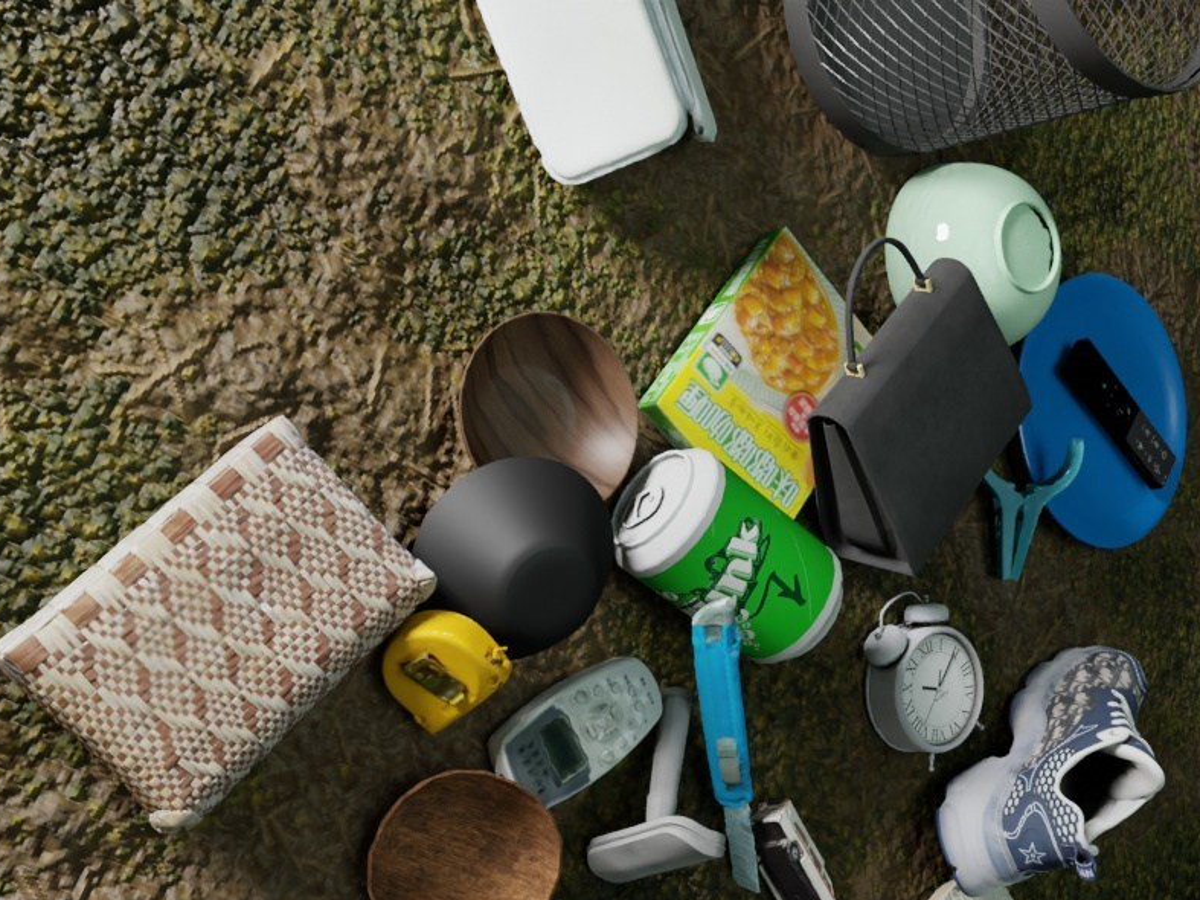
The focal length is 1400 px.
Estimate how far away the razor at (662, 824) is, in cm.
85.3
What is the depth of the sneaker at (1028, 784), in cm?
104.3
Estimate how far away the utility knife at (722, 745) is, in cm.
87.4
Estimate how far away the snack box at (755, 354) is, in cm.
93.3
